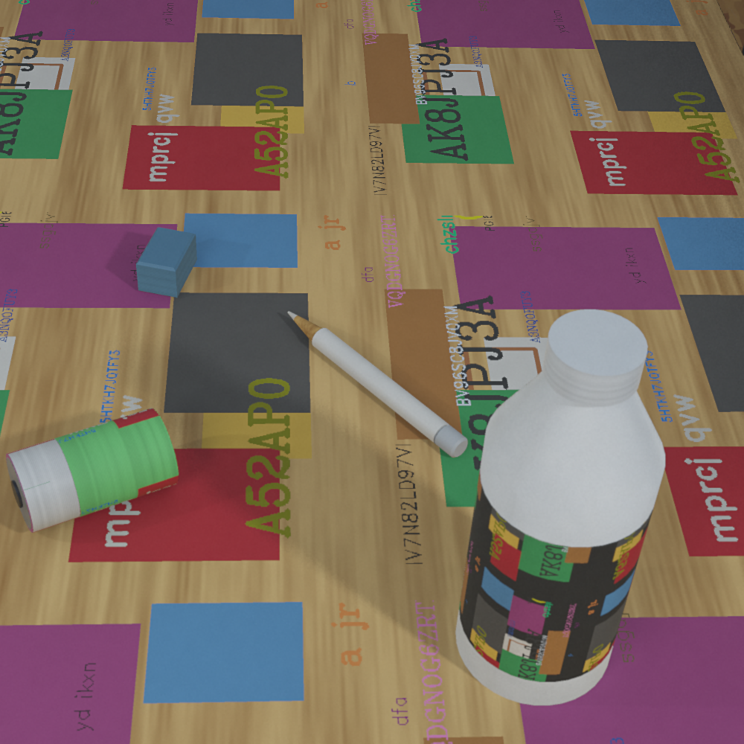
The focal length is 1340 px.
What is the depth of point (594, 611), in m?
0.454
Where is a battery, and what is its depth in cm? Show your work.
Location: (92, 469)
Edges: (14, 494), (171, 442)
Size in the image = √((171 − 14)² + (494 − 442)²) = 165 px
True size ≈ 6.4 cm
Distance = focal length × true size ÷ size in the image = 1340 × 6.4 ÷ 165 = 52.0 cm
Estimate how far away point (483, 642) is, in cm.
48.0
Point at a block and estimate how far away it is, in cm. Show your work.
Location: (167, 262)
Edges: (160, 294), (172, 230)
Size in the image = √((172 − 160)² + (294 − 230)²) = 65 px
True size ≈ 3.3 cm
Distance = focal length × true size ÷ size in the image = 1340 × 3.3 ÷ 65 = 68.0 cm
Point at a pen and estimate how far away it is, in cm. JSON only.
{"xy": [384, 387], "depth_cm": 59.3}
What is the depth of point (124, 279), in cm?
65.3
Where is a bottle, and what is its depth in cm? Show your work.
Location: (560, 515)
Edges: (476, 493), (649, 520)
Size in the image = √((649 − 476)² + (520 − 493)²) = 175 px
True size ≈ 5.7 cm
Distance = focal length × true size ÷ size in the image = 1340 × 5.7 ÷ 175 = 43.6 cm
